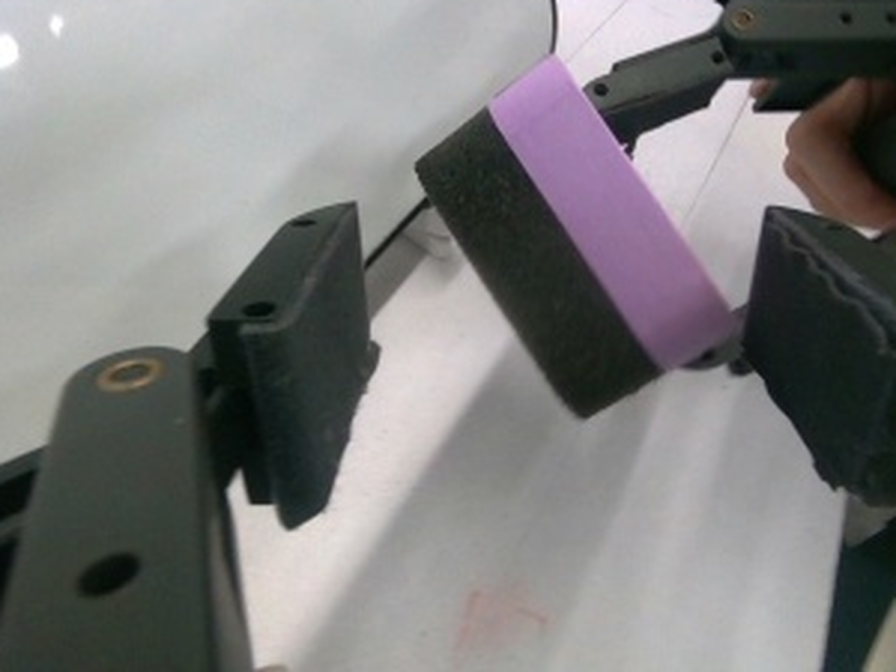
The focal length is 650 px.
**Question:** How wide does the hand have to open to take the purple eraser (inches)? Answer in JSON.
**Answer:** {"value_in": 0.5}

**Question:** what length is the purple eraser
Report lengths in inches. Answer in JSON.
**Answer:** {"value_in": 1.9}

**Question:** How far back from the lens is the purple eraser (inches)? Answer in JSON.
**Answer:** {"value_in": 3.8}

